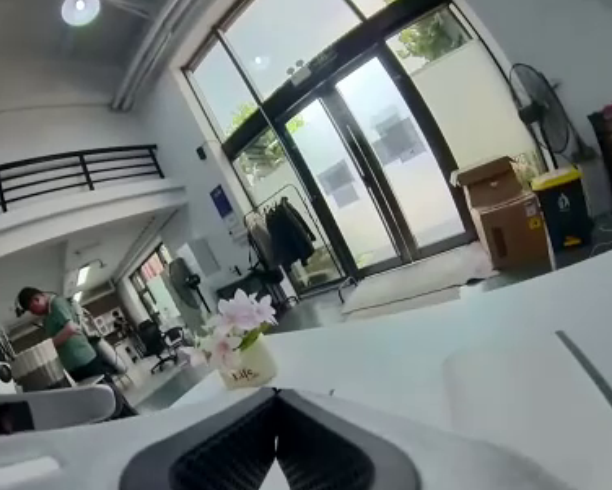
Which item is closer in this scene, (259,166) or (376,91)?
(376,91)

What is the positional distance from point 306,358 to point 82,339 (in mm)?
2131

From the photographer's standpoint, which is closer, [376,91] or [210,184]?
[376,91]

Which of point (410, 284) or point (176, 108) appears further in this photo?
point (176, 108)

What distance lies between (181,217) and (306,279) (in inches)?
99.35

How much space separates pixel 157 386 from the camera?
325.8 cm

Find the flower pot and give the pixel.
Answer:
[240, 350]

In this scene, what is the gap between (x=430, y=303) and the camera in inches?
73.73

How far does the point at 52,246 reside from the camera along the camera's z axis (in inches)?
96.47

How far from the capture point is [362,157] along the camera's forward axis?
2851 millimetres

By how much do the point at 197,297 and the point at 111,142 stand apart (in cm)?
307.9

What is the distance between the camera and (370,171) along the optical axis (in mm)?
2858

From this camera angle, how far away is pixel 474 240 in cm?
251.1

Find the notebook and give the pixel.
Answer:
(554,412)

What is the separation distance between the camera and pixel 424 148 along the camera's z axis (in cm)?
253.6

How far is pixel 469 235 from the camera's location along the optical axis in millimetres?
2526

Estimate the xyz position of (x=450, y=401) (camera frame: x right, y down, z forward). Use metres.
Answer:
(0.158, 0.161, 0.216)

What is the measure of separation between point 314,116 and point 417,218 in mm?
1756

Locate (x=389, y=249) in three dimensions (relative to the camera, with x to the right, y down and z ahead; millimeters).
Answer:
(1039, 52, 3012)
